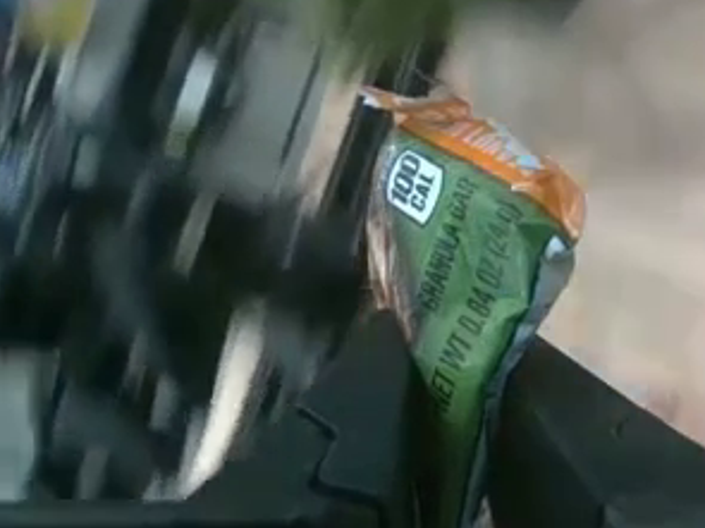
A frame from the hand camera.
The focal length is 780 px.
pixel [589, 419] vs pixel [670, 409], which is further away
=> Pixel [670, 409].
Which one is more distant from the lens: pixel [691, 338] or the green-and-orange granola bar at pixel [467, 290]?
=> Pixel [691, 338].
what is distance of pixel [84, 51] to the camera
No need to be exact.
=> 1144 mm.
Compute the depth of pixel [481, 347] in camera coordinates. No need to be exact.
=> 84 mm.
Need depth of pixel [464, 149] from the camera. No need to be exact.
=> 89 mm.
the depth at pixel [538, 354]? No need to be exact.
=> 90 mm.
